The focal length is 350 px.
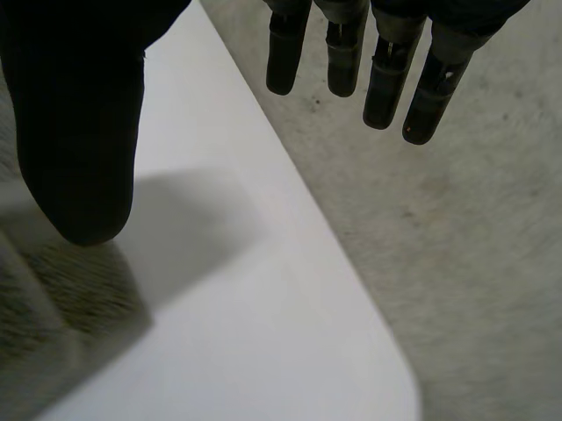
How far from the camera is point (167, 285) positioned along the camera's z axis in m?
0.220

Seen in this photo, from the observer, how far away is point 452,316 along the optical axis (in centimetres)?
48.0

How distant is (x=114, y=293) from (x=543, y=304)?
497mm

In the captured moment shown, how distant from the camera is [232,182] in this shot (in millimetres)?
349

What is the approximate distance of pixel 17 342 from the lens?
143 millimetres

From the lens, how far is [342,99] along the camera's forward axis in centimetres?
48.0

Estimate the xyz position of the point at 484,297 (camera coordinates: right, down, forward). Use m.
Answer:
(0.276, 0.121, 0.459)

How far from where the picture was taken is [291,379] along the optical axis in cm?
27.4

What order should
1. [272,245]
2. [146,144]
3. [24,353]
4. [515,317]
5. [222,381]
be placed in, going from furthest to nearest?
[515,317] → [272,245] → [146,144] → [222,381] → [24,353]

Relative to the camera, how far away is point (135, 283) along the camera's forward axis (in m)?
0.203

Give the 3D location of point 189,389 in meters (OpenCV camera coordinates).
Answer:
(-0.051, 0.105, 0.197)

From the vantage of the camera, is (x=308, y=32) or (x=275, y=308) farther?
(x=308, y=32)

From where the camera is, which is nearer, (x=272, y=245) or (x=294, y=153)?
(x=272, y=245)

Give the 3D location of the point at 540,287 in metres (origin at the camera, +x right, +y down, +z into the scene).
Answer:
(0.330, 0.100, 0.430)

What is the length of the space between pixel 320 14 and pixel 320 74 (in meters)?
0.079

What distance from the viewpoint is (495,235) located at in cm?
43.9

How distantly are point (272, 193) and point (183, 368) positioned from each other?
24.4cm

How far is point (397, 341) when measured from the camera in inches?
20.46

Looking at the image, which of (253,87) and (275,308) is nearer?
(275,308)

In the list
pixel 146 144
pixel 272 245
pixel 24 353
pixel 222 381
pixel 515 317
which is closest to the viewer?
pixel 24 353

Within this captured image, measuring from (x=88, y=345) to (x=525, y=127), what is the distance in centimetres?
47.7

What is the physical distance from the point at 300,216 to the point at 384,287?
0.582 ft

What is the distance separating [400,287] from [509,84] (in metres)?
0.294
